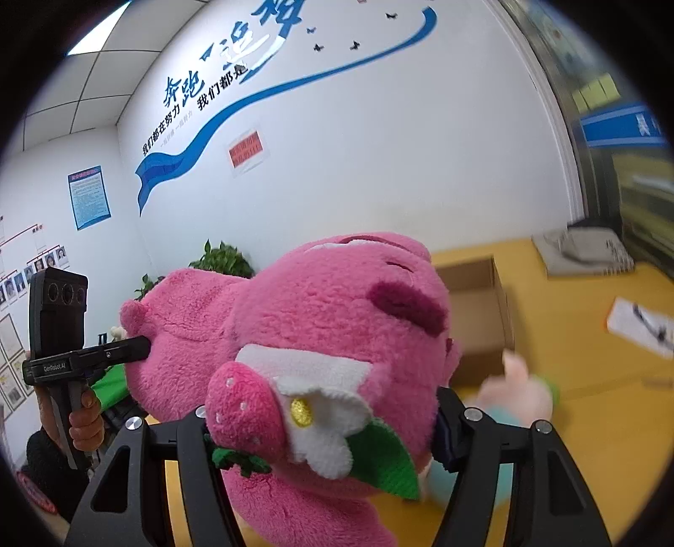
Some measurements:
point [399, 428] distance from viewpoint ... 7 cm
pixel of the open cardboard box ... [476, 295]
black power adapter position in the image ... can't see any black power adapter
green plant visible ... yes
